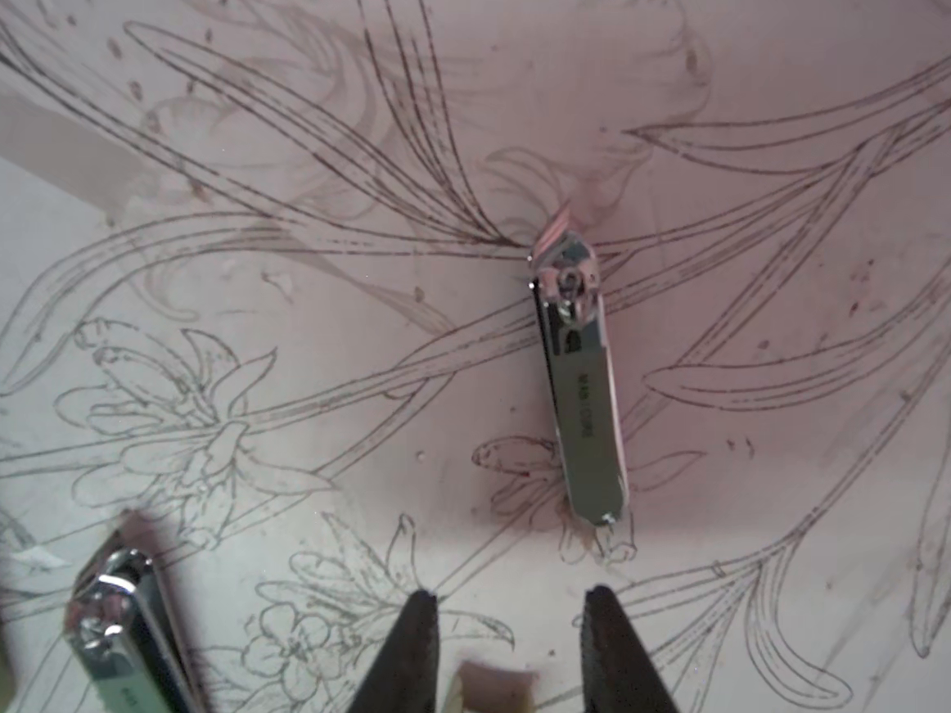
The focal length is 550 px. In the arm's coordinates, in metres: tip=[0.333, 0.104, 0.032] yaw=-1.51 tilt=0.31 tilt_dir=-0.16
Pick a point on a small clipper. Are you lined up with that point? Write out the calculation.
Small clipper: pixel (122, 635)
Going straight down, the gripper lands at: (507, 545)
Offset right in the picture ≈ -0.073 m
Offset up in the picture ≈ -0.008 m
Picture right, in the arm's axes = (cos(yaw), sin(yaw)) = (cos(-1.51), sin(-1.51)) = (0.061, -0.998)
Picture up, in the arm's axes = (-sin(yaw), cos(yaw)) = (0.998, 0.061)
Move = offset right × picture right + offset up × picture up = -0.073 × (0.061, -0.998) + (-0.008) × (0.998, 0.061) = (-0.012, 0.072) m
Goal = tip + move = (0.333, 0.104) + (-0.012, 0.072) = (0.321, 0.176) m
Length of the move = √((-0.012)² + 0.072²) = 0.073 m
Lined up (within 0.02 m)? 0.073 ≥ 0.02, so no
